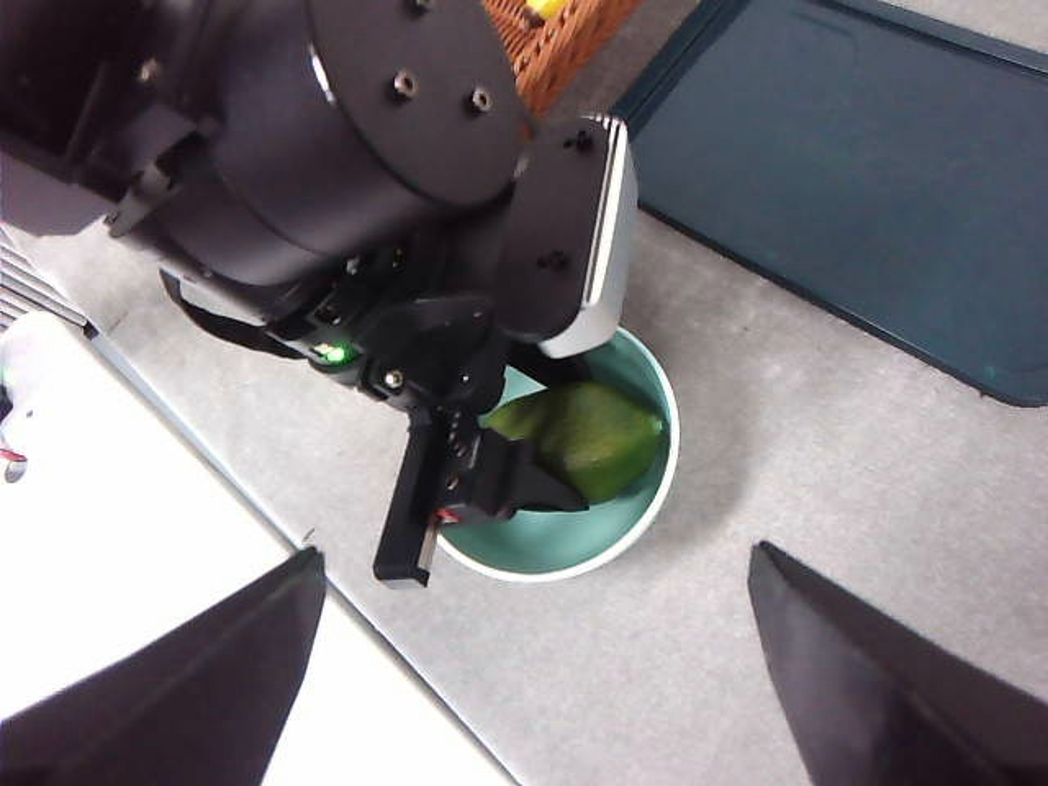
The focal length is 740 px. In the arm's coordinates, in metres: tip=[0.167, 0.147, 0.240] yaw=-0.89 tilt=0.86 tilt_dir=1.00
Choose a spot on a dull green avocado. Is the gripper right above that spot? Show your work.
Dull green avocado: at (595, 438)
Going straight down, the gripper lands at: (710, 673)
Gap right in the image ~ -0.032 m
Gap up in the image ~ 0.086 m
Image right, in the arm's axes = (cos(yaw), sin(yaw)) = (cos(-0.89), sin(-0.89)) = (0.629, -0.777)
Image up, in the arm's axes = (-sin(yaw), cos(yaw)) = (0.777, 0.629)
Move = gap right * image right + gap up * image up = -0.032 * (0.629, -0.777) + 0.086 * (0.777, 0.629) = (0.047, 0.079) m
Target = tip + move = (0.167, 0.147) + (0.047, 0.079) = (0.214, 0.226) m
Distance to move = sqrt(0.047**2 + 0.079**2) = 0.092 m
Lined up (within 0.02 m)? 0.092 >= 0.02, so no
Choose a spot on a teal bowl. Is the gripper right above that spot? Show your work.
Teal bowl: at (529, 547)
Going straight down, the gripper lands at: (710, 673)
Gap right in the image ~ -0.071 m
Gap up in the image ~ 0.050 m
Image right, in the arm's axes = (cos(yaw), sin(yaw)) = (cos(-0.89), sin(-0.89)) = (0.629, -0.777)
Image up, in the arm's axes = (-sin(yaw), cos(yaw)) = (0.777, 0.629)
Move = gap right * image right + gap up * image up = -0.071 * (0.629, -0.777) + 0.050 * (0.777, 0.629) = (-0.006, 0.087) m
Target = tip + move = (0.167, 0.147) + (-0.006, 0.087) = (0.161, 0.234) m
Distance to move = sqrt((-0.006)**2 + 0.087**2) = 0.087 m
Lined up (within 0.02 m)? 0.087 >= 0.02, so no
